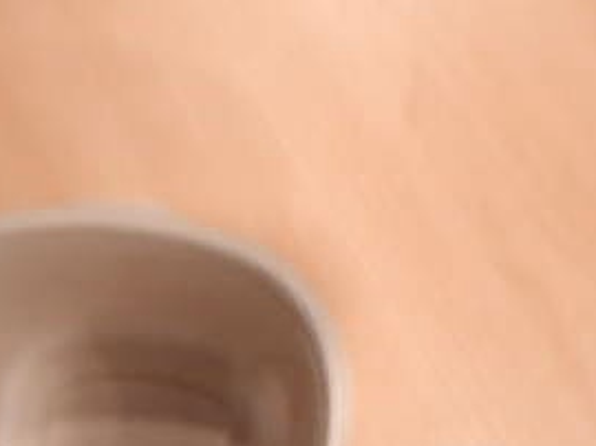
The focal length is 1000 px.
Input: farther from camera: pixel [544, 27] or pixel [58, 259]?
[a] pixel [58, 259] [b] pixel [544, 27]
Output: [b]
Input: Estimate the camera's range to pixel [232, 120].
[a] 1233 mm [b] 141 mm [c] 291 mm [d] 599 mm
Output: [c]
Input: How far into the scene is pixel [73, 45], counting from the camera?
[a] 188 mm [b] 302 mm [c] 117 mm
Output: [b]
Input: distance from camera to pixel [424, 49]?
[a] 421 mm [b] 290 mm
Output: [b]
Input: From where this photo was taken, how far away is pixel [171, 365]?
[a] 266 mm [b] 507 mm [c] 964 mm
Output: [a]
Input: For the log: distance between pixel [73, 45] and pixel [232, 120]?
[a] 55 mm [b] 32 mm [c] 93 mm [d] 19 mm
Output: [a]
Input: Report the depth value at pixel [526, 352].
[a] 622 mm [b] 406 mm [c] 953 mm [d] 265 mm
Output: [d]
